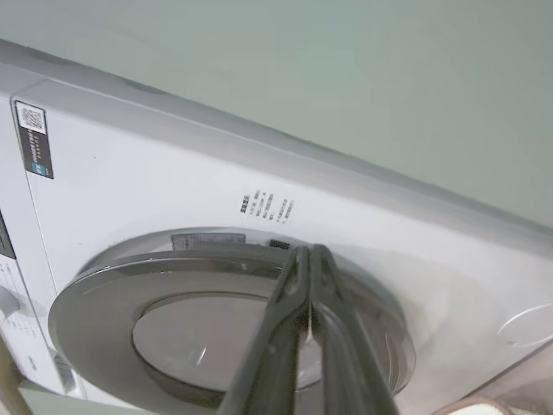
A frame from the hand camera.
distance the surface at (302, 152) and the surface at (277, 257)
10.5 cm.
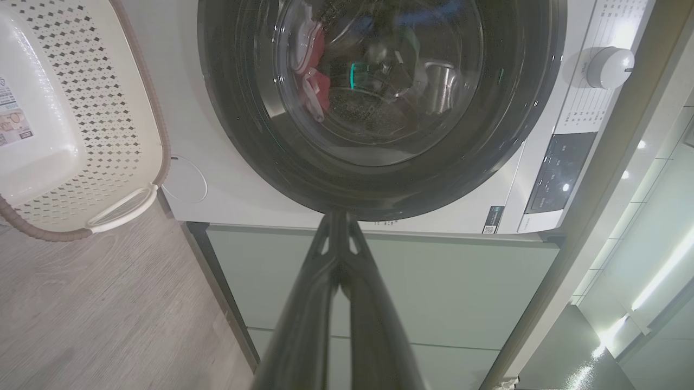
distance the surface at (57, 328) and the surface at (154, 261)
21.9 cm.
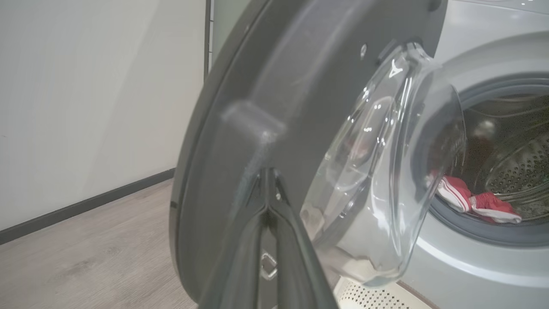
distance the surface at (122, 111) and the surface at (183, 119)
21.8 cm.
